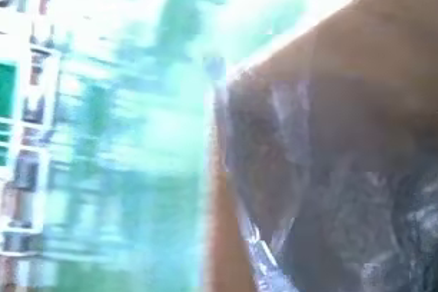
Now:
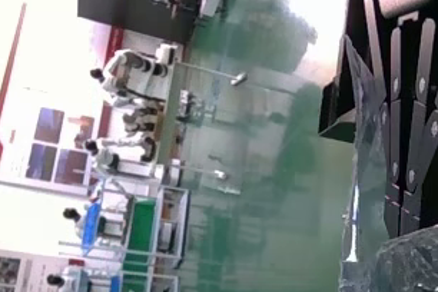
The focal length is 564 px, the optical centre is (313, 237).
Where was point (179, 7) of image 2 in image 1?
out of view
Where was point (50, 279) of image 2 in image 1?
out of view
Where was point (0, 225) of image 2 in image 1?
out of view
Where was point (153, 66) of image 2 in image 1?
out of view
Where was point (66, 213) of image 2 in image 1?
out of view
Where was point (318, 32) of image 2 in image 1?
out of view
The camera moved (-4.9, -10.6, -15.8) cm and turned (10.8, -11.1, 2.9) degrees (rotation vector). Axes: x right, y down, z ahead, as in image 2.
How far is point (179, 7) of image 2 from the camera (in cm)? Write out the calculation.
In image 1: out of view, so can't triangulate
Estimated depth ≈ 708.9 cm
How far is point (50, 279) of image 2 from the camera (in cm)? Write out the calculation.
In image 1: out of view, so can't triangulate
Estimated depth ≈ 685.2 cm
